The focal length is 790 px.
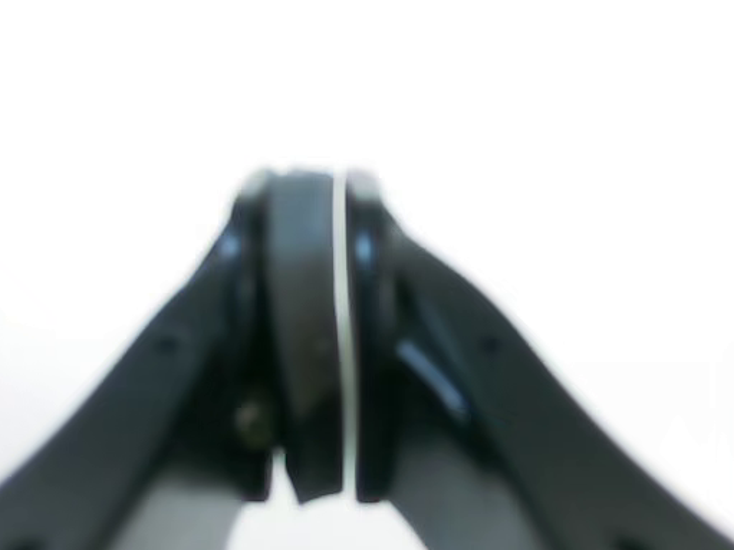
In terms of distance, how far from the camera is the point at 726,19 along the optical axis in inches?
10.83

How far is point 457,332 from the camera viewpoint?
8.6 cm

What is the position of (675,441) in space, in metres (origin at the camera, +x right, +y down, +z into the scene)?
(0.086, 0.047, 0.224)

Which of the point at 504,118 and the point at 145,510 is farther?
the point at 504,118

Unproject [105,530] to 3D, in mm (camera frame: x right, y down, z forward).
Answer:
(-20, 20, 59)

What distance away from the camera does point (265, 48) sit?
0.814ft

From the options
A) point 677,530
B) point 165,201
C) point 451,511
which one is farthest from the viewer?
point 165,201

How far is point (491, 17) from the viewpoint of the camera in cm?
26.3

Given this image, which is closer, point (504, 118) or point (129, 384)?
point (129, 384)

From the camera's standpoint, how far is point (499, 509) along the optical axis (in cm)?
6.9

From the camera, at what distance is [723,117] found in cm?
26.2

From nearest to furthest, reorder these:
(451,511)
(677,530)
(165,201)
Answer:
1. (677,530)
2. (451,511)
3. (165,201)

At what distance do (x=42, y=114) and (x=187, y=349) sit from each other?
17.6 cm

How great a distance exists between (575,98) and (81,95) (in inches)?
6.08

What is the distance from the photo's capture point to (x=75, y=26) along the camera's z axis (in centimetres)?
24.2

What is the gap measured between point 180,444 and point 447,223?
17.1cm

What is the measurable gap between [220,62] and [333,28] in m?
0.039

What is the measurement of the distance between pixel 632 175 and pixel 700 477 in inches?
3.63

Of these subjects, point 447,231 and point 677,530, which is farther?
point 447,231

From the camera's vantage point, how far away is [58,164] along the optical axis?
8.91 inches

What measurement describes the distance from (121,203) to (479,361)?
0.168m

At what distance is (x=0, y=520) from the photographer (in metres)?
0.060

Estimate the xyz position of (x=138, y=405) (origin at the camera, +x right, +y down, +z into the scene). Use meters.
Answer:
(-0.022, 0.013, 0.075)
